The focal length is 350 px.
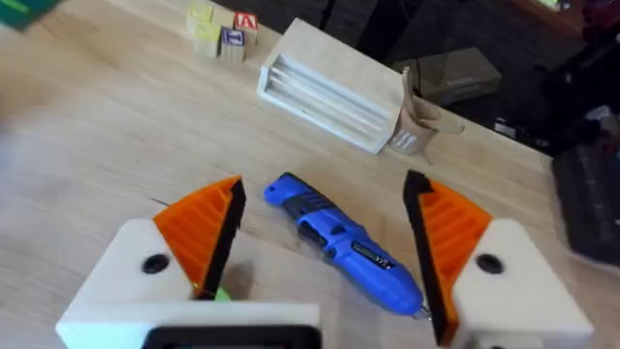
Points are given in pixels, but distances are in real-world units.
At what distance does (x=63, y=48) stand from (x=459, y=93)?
81.80 inches

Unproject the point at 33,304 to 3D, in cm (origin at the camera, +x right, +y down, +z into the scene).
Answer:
(-24.9, 12.0, 31.4)

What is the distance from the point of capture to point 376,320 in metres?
0.391

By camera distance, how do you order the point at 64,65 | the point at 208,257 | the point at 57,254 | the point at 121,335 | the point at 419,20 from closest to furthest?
1. the point at 121,335
2. the point at 208,257
3. the point at 57,254
4. the point at 64,65
5. the point at 419,20

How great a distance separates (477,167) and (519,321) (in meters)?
0.496

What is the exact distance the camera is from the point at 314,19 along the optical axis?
6.830ft

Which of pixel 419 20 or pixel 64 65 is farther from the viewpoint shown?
pixel 419 20

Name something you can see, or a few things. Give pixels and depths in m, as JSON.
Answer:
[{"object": "screwdriver", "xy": [345, 241], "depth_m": 0.380}]

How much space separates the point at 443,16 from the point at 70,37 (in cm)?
264.9

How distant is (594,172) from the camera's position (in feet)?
1.730

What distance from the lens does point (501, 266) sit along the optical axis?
0.116m

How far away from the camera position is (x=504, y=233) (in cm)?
12.9

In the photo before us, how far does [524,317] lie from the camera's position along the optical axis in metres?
0.097

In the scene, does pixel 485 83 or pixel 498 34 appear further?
pixel 498 34

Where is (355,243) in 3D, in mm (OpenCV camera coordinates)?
(44, 79, 379)

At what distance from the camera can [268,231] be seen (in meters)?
0.407

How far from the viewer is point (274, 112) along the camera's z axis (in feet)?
1.604

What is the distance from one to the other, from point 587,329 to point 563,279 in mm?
490
